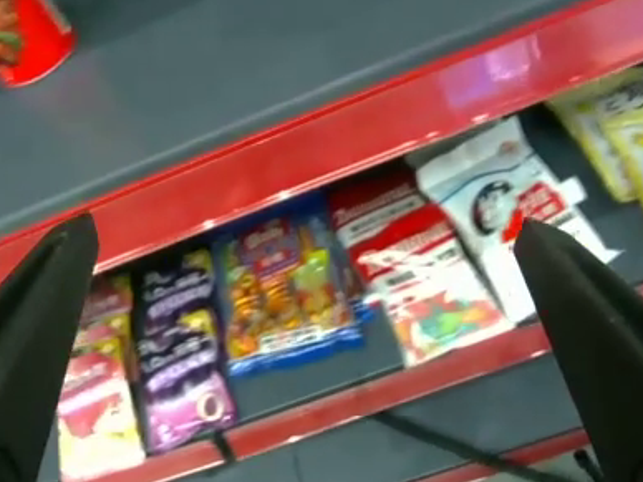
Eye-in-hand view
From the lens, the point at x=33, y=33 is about 14.0 in away.
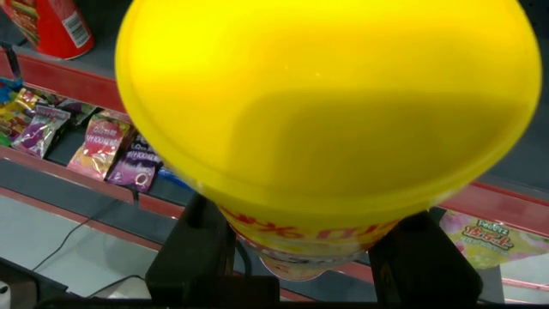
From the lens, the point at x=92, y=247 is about 42.8 in away.
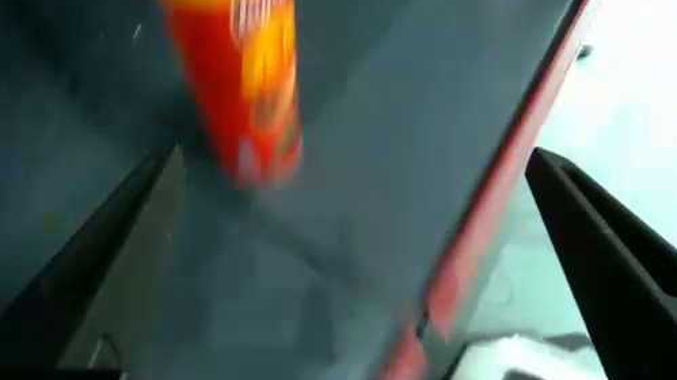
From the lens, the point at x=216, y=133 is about 11.3 in away.
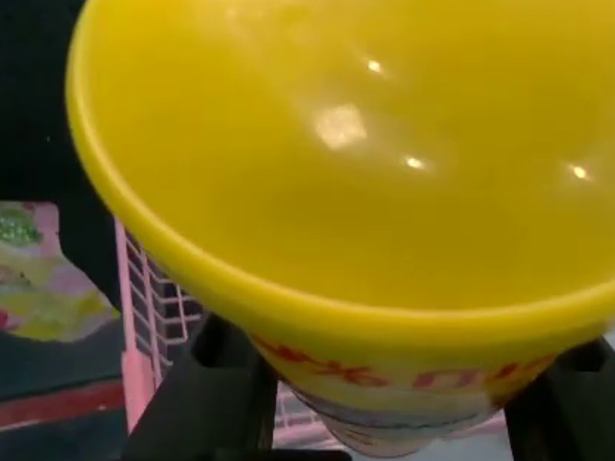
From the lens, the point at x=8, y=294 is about 18.2 in away.
